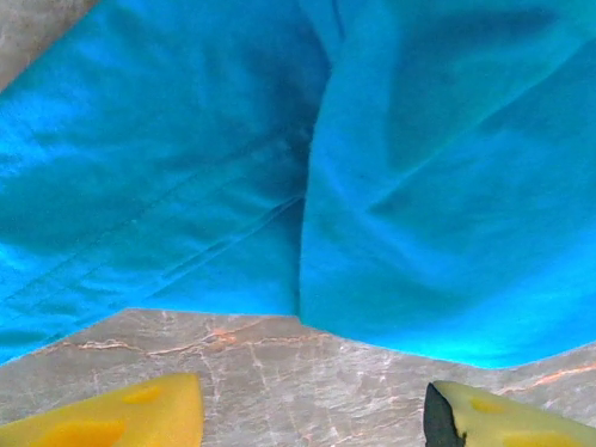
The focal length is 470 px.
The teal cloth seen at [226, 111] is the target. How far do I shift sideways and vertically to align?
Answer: 2.5 centimeters left and 4.5 centimeters up in the gripper frame.
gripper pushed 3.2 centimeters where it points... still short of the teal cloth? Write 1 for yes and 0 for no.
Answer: 1
